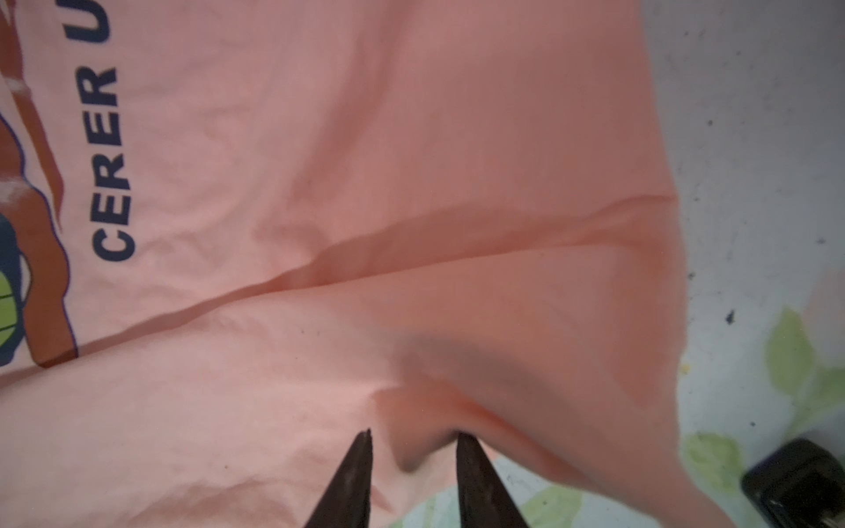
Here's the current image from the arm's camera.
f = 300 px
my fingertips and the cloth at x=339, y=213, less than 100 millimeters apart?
yes
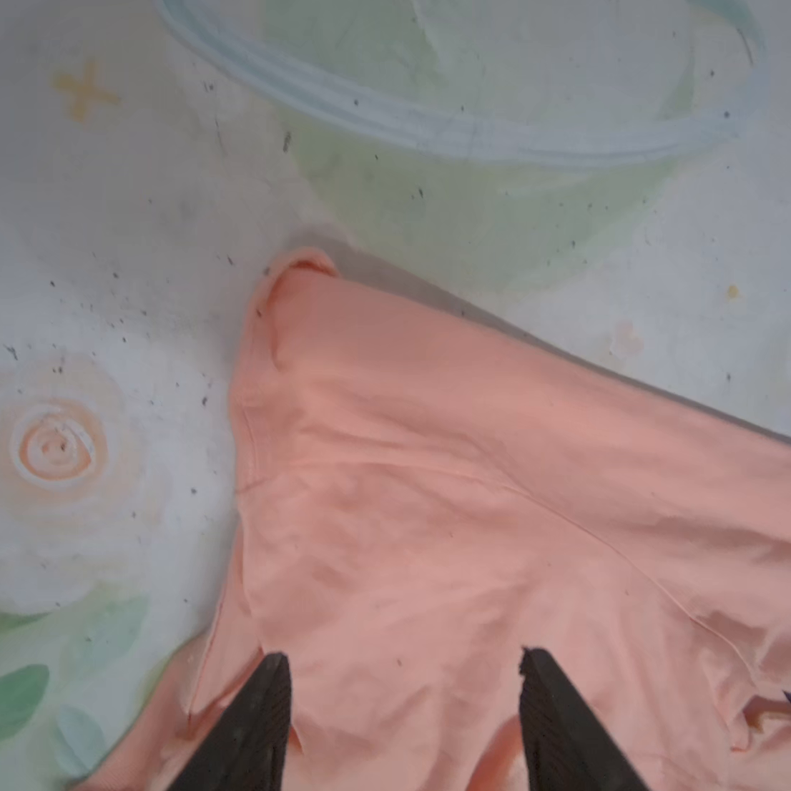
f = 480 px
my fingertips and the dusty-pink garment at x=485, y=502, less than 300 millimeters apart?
yes
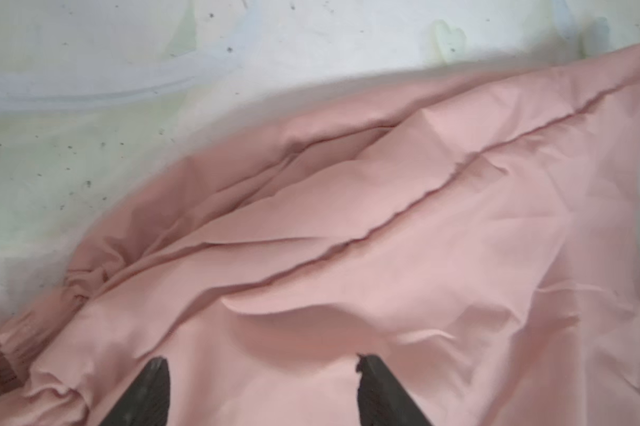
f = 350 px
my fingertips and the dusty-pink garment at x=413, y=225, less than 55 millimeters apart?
no
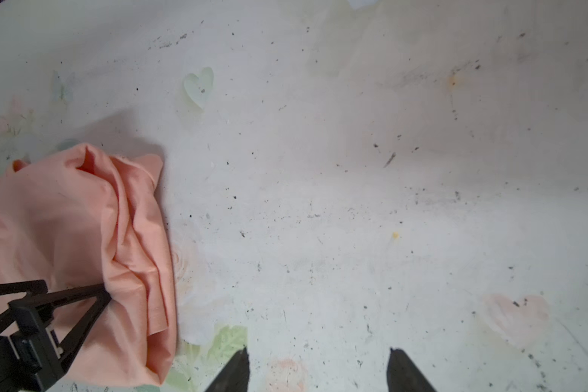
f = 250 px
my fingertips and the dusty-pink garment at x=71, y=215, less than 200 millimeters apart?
no
